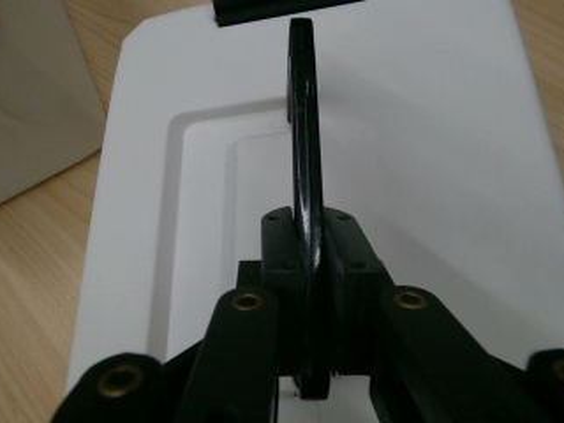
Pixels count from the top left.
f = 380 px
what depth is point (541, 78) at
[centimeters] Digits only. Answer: 24.0
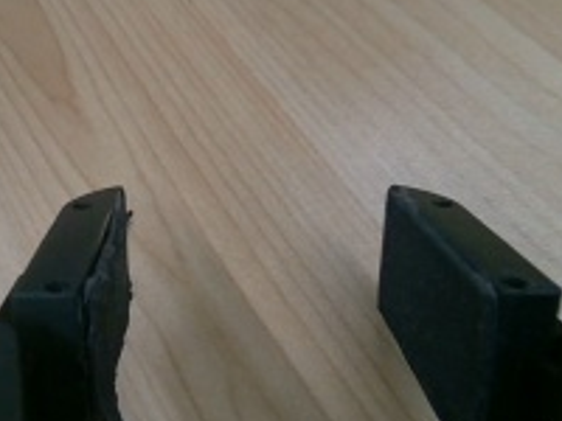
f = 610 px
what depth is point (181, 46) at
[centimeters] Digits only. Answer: 14.4
